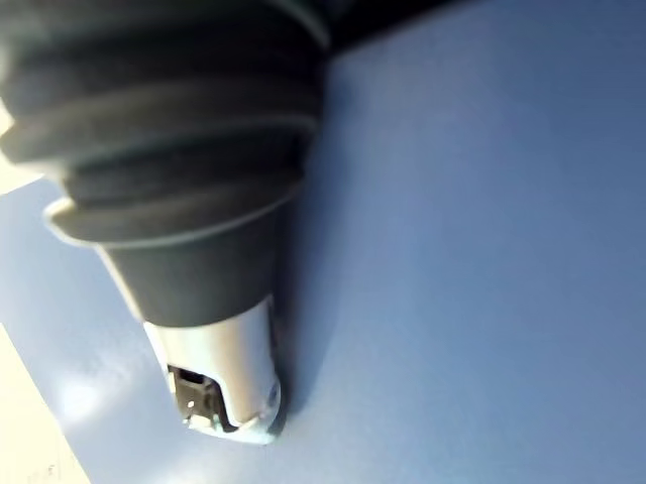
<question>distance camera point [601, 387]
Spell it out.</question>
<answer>six centimetres</answer>
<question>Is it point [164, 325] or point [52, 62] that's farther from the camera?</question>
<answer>point [164, 325]</answer>
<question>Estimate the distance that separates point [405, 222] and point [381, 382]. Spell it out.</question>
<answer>five centimetres</answer>
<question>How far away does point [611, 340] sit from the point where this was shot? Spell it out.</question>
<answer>six centimetres</answer>
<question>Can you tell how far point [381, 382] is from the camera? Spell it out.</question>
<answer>nine centimetres</answer>
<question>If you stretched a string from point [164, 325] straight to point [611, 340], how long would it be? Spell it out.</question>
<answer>ten centimetres</answer>
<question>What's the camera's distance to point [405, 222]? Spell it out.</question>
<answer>seven centimetres</answer>
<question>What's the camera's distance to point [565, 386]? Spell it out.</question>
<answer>seven centimetres</answer>
